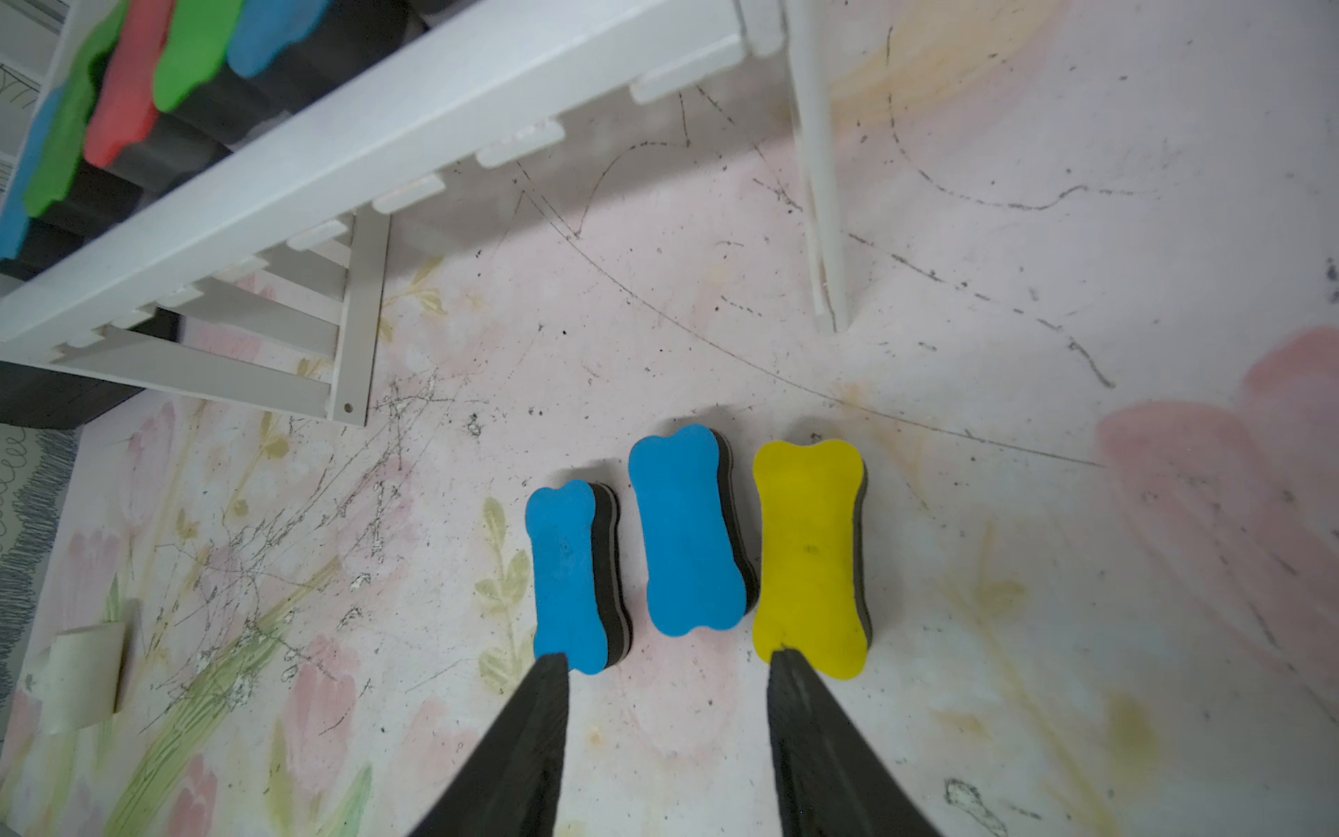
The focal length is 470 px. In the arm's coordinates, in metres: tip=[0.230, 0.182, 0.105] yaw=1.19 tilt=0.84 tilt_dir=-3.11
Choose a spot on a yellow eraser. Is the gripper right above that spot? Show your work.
Yellow eraser: at (807, 559)
Spot straight below the gripper: (752, 630)
Gap right in the picture ≈ 0.019 m
Gap up in the picture ≈ 0.022 m
Picture right, in the arm's axes = (cos(yaw), sin(yaw)) = (cos(1.19), sin(1.19)) = (0.372, 0.928)
Picture up, in the arm's axes = (-sin(yaw), cos(yaw)) = (-0.928, 0.372)
Move = gap right * picture right + gap up * picture up = 0.019 * (0.372, 0.928) + 0.022 * (-0.928, 0.372) = (-0.013, 0.026) m
New position = tip + move = (0.230, 0.182) + (-0.013, 0.026) = (0.217, 0.208) m
Distance to move = sqrt((-0.013)^2 + 0.026^2) = 0.029 m
Lined up (within 0.02 m)? 0.029 >= 0.02, so no
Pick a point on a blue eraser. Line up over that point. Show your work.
Blue eraser: at (572, 572)
Spot straight below the gripper: (752, 630)
Gap right in the picture ≈ -0.074 m
Gap up in the picture ≈ 0.017 m
Picture right, in the arm's axes = (cos(yaw), sin(yaw)) = (cos(1.19), sin(1.19)) = (0.372, 0.928)
Picture up, in the arm's axes = (-sin(yaw), cos(yaw)) = (-0.928, 0.372)
Move = gap right * picture right + gap up * picture up = -0.074 * (0.372, 0.928) + 0.017 * (-0.928, 0.372) = (-0.043, -0.062) m
New position = tip + move = (0.230, 0.182) + (-0.043, -0.062) = (0.187, 0.120) m
Distance to move = sqrt((-0.043)^2 + (-0.062)^2) = 0.075 m
Already lined up (within 0.02 m)? 0.075 >= 0.02, so no
